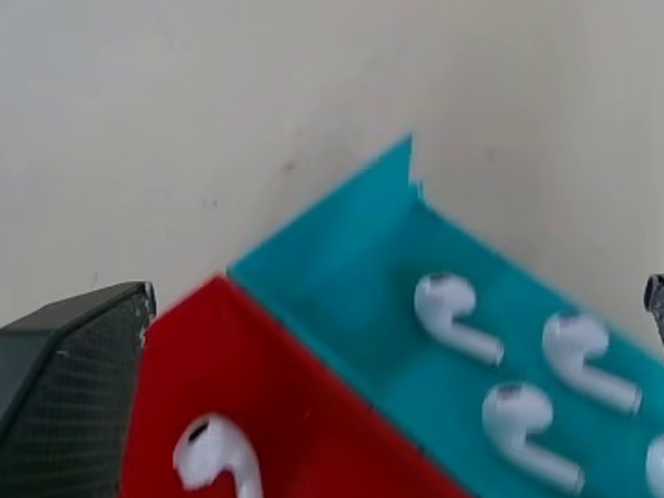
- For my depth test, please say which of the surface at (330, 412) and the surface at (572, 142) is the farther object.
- The surface at (572, 142)
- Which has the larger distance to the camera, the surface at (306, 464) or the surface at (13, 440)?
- The surface at (306, 464)
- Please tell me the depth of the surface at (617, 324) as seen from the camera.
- 0.205 metres
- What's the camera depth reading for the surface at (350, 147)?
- 0.272 metres
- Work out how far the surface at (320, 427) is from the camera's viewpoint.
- 0.192 metres
